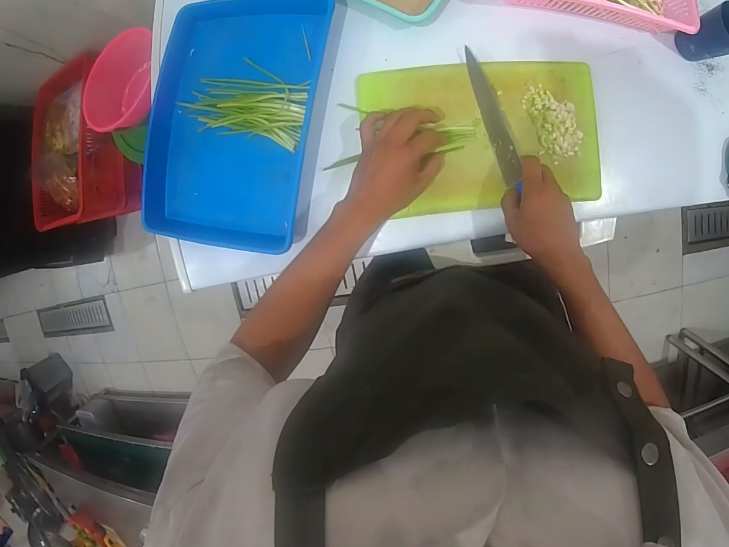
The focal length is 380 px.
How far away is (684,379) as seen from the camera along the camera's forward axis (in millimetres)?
1239

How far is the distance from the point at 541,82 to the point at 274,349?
48.2 centimetres

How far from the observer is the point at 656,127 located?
0.420m

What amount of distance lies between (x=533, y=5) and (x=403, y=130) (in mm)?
273

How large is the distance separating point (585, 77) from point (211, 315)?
1.854 metres

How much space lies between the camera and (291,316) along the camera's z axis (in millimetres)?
419

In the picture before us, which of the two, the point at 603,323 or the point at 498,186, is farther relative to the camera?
the point at 498,186

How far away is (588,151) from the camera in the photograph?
0.441 meters

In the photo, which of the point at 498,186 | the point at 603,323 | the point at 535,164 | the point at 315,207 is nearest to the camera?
the point at 603,323

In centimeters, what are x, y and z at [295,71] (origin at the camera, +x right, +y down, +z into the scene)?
(-11.4, -28.6, 49.3)

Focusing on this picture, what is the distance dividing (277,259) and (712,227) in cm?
191.1

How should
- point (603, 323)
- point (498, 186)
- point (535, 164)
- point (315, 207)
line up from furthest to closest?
point (315, 207) > point (498, 186) > point (535, 164) > point (603, 323)

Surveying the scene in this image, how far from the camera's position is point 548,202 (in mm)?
393

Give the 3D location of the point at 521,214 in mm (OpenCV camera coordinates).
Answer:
(179, -69, 408)

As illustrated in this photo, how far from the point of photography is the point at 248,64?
501mm

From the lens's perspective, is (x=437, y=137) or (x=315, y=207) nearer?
(x=437, y=137)

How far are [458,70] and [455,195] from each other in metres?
0.175

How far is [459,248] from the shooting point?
1.753ft

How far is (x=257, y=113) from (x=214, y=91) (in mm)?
96

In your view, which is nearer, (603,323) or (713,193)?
(603,323)

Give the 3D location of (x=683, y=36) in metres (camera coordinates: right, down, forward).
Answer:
(0.476, -0.389, 0.353)

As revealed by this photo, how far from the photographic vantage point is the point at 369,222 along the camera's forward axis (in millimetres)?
431

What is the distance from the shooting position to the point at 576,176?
0.452 meters
